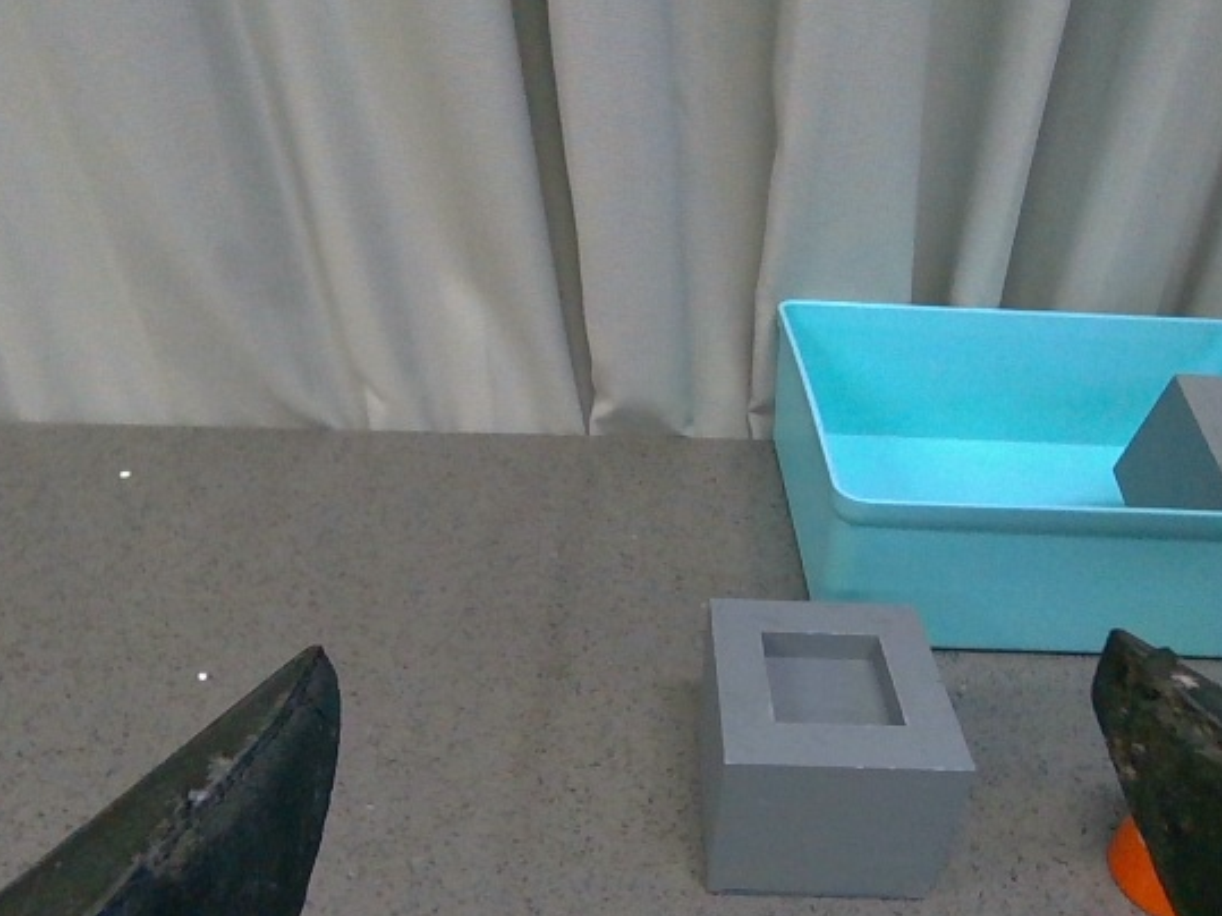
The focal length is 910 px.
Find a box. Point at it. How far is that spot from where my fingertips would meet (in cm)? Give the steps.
Where the fingertips would meet: at (712, 668), depth ~ 10.2 cm
Box: at (835, 756), depth ~ 32.7 cm
Ahead = object depth - fingertip depth = 32.7 - 10.2 = 22.5 cm
Right of the fingertips ~ 6.8 cm
Down from the fingertips ~ 7.3 cm
Straight-line distance = sqrt(ahead**2 + right**2 + down**2) = sqrt(22.5**2 + 6.8**2 + 7.3**2) = 24.6 cm
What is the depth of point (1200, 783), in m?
0.084
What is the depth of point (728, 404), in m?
0.670
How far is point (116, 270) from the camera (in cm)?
59.4
